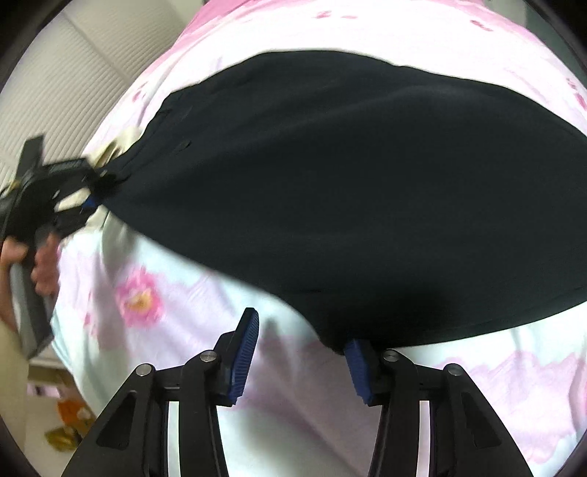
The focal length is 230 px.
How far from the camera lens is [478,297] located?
95mm

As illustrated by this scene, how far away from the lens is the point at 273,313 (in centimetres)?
13.7

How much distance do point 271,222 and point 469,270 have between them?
12.2 cm

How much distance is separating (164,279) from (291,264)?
0.13 m

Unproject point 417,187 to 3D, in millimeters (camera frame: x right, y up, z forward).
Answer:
(69, 37, 113)

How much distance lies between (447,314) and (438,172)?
82 millimetres

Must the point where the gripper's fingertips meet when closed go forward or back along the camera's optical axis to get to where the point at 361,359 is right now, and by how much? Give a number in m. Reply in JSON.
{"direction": "back", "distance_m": 0.047}

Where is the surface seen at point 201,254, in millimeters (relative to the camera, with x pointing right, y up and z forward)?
(-73, -1, 164)

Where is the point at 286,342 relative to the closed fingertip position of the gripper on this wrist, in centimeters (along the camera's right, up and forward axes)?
(-0.7, -1.8, 0.0)

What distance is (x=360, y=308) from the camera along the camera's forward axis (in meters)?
0.12

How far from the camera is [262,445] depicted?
0.358 ft

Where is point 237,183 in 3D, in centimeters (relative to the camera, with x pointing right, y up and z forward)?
(-4.2, 5.0, 15.3)

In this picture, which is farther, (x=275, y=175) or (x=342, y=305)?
(x=275, y=175)

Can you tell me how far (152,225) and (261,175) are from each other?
0.12m

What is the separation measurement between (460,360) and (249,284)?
5.72 inches

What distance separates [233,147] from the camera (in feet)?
0.52

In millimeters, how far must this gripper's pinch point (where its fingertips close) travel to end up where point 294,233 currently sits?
49

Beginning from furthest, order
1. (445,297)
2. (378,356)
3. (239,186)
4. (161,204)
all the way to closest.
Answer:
(161,204)
(239,186)
(445,297)
(378,356)

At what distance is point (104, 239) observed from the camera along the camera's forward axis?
25.2 cm

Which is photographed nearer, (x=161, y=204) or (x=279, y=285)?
(x=279, y=285)

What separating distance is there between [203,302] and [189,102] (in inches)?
9.69

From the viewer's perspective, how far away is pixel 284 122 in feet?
0.49

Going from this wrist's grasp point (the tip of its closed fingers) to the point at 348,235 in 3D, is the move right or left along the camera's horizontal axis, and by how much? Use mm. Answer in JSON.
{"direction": "right", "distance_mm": 28}

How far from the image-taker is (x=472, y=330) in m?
0.10

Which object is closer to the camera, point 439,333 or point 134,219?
point 439,333

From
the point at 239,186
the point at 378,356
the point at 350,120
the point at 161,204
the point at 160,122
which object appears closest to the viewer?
the point at 378,356

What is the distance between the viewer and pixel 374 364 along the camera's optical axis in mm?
77
